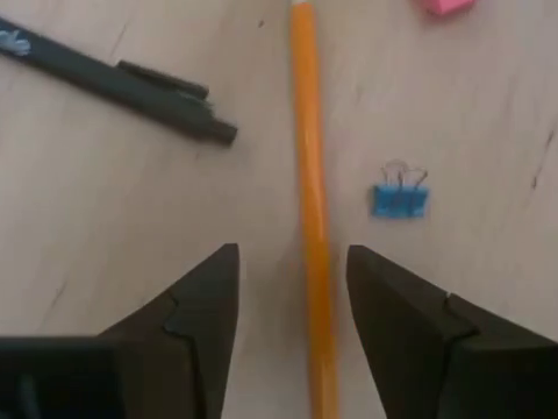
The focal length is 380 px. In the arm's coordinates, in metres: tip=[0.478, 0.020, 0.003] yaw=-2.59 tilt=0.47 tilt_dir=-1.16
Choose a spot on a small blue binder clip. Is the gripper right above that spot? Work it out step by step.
Small blue binder clip: at (398, 198)
Going straight down, the gripper lands at: (289, 270)
Error right in the image ≈ 0.031 m
Error up in the image ≈ 0.022 m
Image right, in the arm's axes = (cos(yaw), sin(yaw)) = (cos(-2.59), sin(-2.59)) = (-0.852, -0.524)
Image up, in the arm's axes = (-sin(yaw), cos(yaw)) = (0.524, -0.852)
Move = error right × image right + error up × image up = 0.031 × (-0.852, -0.524) + 0.022 × (0.524, -0.852) = (-0.015, -0.035) m
New position = tip + move = (0.478, 0.020) + (-0.015, -0.035) = (0.463, -0.015) m
Length of the move = √((-0.015)² + (-0.035)²) = 0.038 m
Lined up (within 0.02 m)? 0.038 ≥ 0.02, so no
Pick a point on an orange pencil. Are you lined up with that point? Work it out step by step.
Orange pencil: at (310, 175)
Going straight down, the gripper lands at: (289, 270)
Error right in the image ≈ 0.006 m
Error up in the image ≈ 0.028 m
Image right, in the arm's axes = (cos(yaw), sin(yaw)) = (cos(-2.59), sin(-2.59)) = (-0.852, -0.524)
Image up, in the arm's axes = (-sin(yaw), cos(yaw)) = (0.524, -0.852)
Move = error right × image right + error up × image up = 0.006 × (-0.852, -0.524) + 0.028 × (0.524, -0.852) = (0.010, -0.027) m
New position = tip + move = (0.478, 0.020) + (0.010, -0.027) = (0.488, -0.007) m
Length of the move = √(0.010² + (-0.027)²) = 0.029 m
Lined up (within 0.02 m)? 0.029 ≥ 0.02, so no
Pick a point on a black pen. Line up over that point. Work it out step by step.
Black pen: at (83, 68)
Going straight down, the gripper lands at: (289, 270)
Error right in the image ≈ -0.059 m
Error up in the image ≈ 0.056 m
Image right, in the arm's axes = (cos(yaw), sin(yaw)) = (cos(-2.59), sin(-2.59)) = (-0.852, -0.524)
Image up, in the arm's axes = (-sin(yaw), cos(yaw)) = (0.524, -0.852)
Move = error right × image right + error up × image up = -0.059 × (-0.852, -0.524) + 0.056 × (0.524, -0.852) = (0.080, -0.017) m
New position = tip + move = (0.478, 0.020) + (0.080, -0.017) = (0.558, 0.003) m
Length of the move = √(0.080² + (-0.017)²) = 0.082 m
Lined up before the move (within 0.02 m)? 0.082 ≥ 0.02, so no
